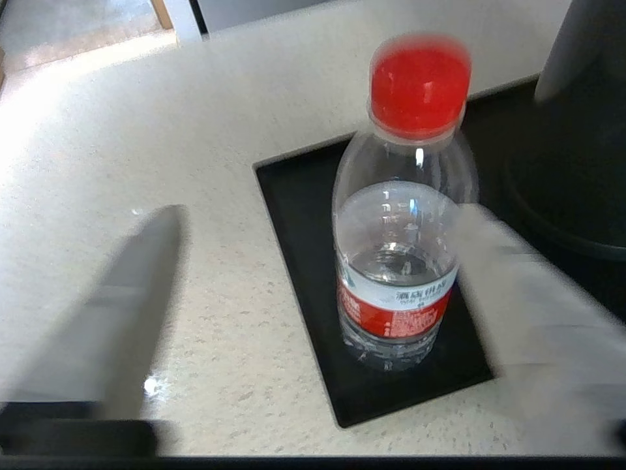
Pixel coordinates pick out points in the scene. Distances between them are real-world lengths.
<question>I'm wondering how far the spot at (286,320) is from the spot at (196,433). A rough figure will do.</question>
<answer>~111 mm</answer>
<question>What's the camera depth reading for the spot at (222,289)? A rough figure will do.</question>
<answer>~384 mm</answer>
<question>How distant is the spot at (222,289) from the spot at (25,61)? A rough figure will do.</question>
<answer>~3386 mm</answer>
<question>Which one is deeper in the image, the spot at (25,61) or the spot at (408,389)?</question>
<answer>the spot at (25,61)</answer>
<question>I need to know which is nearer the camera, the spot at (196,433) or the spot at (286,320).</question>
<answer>the spot at (196,433)</answer>
